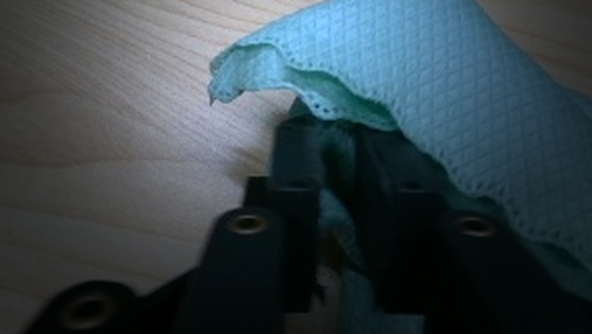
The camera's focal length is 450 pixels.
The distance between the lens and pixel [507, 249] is 65 millimetres.
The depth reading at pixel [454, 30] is 85 millimetres.
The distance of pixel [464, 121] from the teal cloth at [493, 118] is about 5 millimetres.
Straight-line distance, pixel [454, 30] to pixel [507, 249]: 43 millimetres.
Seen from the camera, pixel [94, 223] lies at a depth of 114 millimetres.
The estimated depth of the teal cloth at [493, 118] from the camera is 81 millimetres.
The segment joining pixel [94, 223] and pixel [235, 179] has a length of 37 millimetres.
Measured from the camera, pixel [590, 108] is 122 millimetres away.
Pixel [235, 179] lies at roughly 120 millimetres from the camera.
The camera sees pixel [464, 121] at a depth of 82 millimetres.
